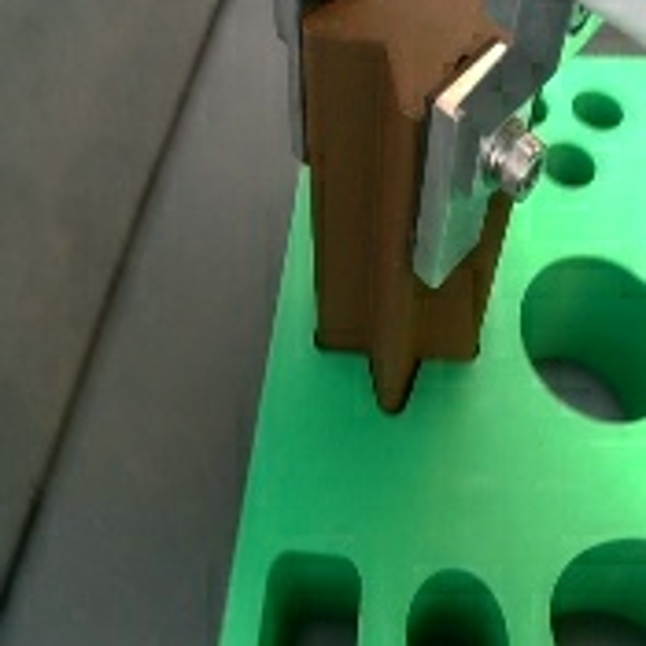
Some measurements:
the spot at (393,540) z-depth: 16.2 cm
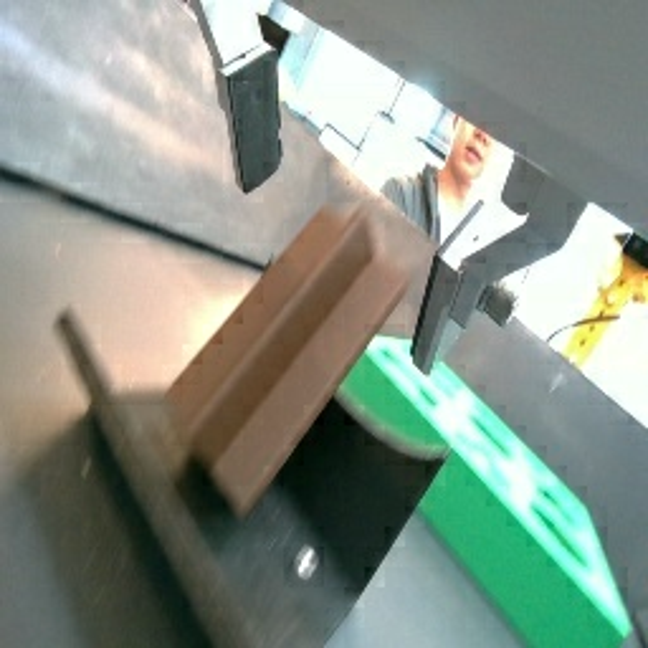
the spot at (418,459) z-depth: 17.4 cm
